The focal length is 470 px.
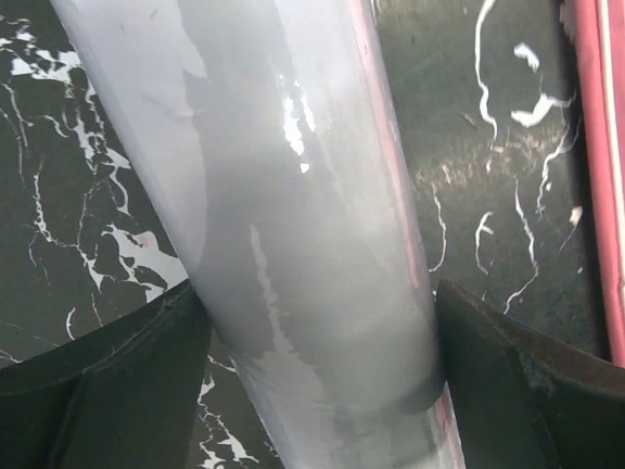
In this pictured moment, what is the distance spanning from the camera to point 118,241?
19.0 centimetres

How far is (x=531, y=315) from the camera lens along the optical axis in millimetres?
205

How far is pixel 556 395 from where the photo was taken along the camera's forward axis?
7.0cm

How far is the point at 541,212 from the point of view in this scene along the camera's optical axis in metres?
0.19

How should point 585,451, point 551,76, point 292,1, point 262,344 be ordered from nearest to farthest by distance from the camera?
point 585,451 < point 292,1 < point 262,344 < point 551,76

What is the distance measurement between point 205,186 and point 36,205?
0.12m

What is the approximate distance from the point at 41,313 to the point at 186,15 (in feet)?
0.55

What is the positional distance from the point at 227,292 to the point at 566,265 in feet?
0.50

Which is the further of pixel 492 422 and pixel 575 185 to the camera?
pixel 575 185

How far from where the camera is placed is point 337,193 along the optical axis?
3.87 inches

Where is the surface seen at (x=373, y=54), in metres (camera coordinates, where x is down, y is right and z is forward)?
(-0.038, 0.013, 0.098)

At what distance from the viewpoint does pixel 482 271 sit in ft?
0.65

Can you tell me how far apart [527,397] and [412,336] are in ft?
0.13

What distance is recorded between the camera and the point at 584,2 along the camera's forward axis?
150mm

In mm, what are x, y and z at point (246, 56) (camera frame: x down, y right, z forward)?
(-32, -12, 85)

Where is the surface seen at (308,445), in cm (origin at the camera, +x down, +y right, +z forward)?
(5.9, -0.1, 13.2)

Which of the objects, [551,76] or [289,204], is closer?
[289,204]

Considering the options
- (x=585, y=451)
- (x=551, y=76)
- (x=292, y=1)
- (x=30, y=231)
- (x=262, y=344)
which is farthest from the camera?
(x=30, y=231)

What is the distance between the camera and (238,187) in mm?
96

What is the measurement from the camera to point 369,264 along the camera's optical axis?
0.350 ft

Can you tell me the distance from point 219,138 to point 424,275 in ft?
0.21

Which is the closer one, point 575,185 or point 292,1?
point 292,1

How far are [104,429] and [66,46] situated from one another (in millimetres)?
138
